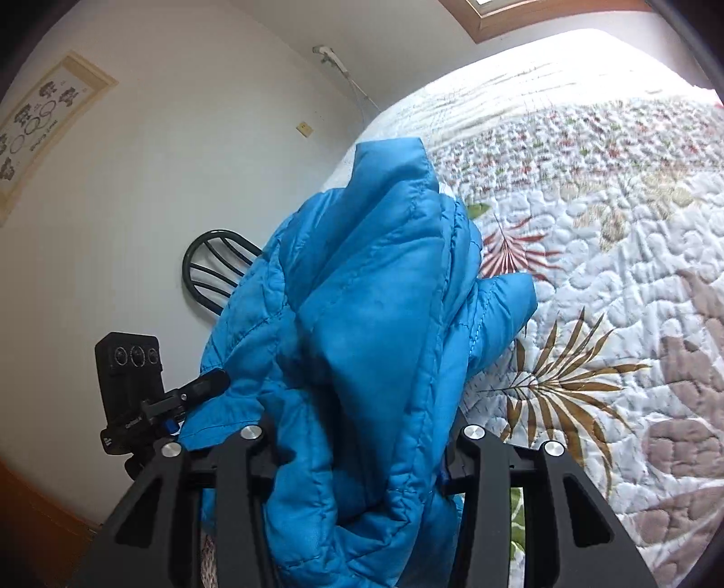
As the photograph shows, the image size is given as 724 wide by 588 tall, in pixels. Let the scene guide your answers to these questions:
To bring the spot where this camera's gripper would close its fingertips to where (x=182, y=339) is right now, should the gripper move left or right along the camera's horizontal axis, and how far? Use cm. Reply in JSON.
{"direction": "left", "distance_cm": 76.3}

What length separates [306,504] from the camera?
0.064 m

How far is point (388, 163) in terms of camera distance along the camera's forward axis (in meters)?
0.098

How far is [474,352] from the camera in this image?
105mm

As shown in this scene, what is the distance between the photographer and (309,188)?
1.402m

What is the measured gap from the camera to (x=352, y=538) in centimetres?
6.3

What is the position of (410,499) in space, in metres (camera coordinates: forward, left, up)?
(0.068, -0.014, -0.057)

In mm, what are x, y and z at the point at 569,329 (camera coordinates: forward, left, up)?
(132, -124, -13)

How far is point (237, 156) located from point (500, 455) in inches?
58.27

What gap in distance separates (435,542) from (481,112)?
21.31 inches

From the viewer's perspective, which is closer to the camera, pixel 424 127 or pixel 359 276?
pixel 359 276

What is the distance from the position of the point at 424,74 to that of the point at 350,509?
184.5cm

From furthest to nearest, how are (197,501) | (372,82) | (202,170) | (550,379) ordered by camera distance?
(372,82) > (202,170) > (550,379) > (197,501)

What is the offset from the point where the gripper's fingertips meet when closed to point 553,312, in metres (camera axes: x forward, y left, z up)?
(0.016, -0.119, 0.034)

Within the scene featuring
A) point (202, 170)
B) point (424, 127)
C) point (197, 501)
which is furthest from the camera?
point (202, 170)

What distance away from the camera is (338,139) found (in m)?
1.499

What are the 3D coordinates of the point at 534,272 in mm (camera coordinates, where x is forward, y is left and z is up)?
(170, -123, 26)

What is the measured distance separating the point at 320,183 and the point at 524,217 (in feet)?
4.734

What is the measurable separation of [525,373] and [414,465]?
0.355 ft

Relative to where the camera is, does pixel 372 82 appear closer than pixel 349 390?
No

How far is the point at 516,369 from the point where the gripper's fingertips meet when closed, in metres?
0.095

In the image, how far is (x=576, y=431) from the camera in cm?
10.1

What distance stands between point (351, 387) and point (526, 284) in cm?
10.8

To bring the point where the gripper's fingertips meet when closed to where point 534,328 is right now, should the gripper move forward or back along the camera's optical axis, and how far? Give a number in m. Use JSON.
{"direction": "forward", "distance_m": 0.022}

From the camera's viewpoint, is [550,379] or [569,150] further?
[569,150]

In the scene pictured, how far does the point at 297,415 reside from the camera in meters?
0.088

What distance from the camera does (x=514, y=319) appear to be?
0.384 ft
